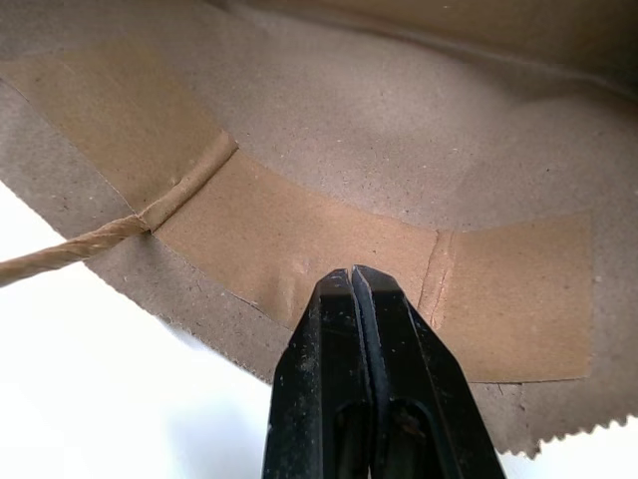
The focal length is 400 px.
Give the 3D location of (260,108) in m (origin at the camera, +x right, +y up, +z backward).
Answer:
(-0.024, 0.059, -0.176)

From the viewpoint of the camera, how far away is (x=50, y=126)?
0.134 meters

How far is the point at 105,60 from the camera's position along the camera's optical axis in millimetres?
154

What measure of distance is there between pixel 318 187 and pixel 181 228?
56 mm

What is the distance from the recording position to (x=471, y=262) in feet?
0.444

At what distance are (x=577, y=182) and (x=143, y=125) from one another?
162 millimetres

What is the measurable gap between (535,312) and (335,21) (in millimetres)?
160

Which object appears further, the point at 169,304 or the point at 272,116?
the point at 272,116

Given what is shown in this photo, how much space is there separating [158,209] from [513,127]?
14.4 centimetres

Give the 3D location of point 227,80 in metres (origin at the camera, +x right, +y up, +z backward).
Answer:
(-0.039, 0.073, -0.178)

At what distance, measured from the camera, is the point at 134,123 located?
147mm

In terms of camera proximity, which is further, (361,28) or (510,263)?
(361,28)

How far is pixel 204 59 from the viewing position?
0.587 feet

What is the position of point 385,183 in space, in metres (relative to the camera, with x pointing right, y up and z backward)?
(0.029, 0.023, -0.159)

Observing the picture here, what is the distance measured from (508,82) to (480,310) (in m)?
0.111

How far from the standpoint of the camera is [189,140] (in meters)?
0.156

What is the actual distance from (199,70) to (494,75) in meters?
0.132

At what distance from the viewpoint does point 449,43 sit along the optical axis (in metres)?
0.182

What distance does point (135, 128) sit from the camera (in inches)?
5.76

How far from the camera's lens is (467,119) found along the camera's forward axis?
166 millimetres
